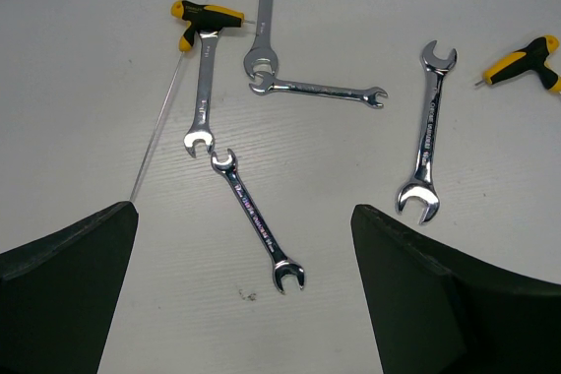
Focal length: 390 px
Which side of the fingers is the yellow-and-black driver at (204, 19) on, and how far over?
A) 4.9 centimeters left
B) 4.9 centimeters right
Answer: A
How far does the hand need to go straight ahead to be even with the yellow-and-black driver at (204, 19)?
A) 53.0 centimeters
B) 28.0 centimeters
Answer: B
